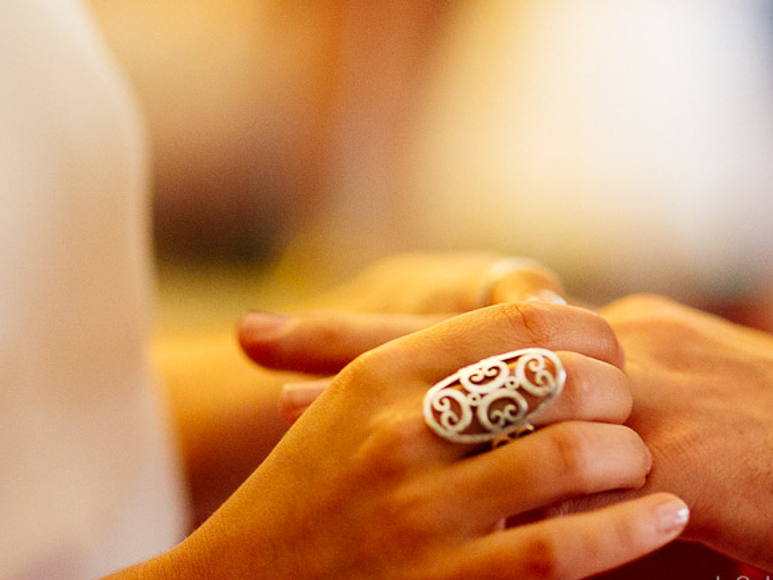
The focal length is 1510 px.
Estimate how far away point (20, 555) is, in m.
0.45
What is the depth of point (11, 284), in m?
0.45
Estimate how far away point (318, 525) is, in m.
0.34
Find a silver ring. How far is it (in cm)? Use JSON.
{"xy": [494, 396], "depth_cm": 34.9}
